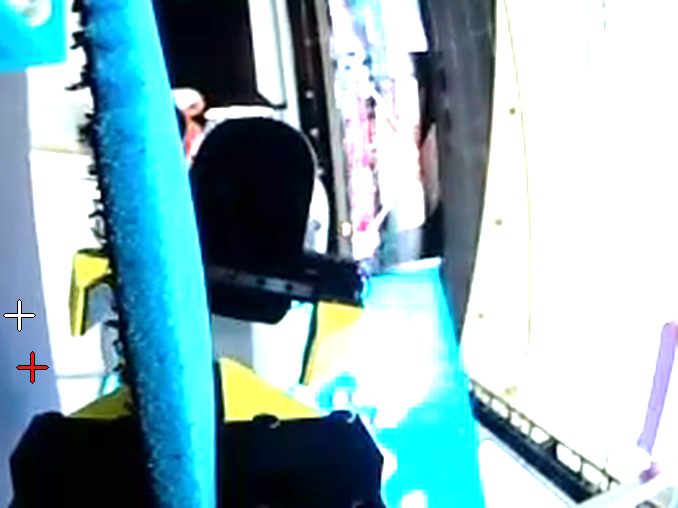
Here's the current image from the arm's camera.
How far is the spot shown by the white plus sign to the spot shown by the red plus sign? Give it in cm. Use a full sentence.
A straight line from the spot shown by the white plus sign to the spot shown by the red plus sign would be 11 cm long.
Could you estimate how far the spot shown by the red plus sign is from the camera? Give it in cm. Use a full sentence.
The spot shown by the red plus sign lies at roughly 80 cm from the camera.
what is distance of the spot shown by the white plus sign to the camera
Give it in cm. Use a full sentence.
The estimated depth of the spot shown by the white plus sign from the camera is 76 cm.
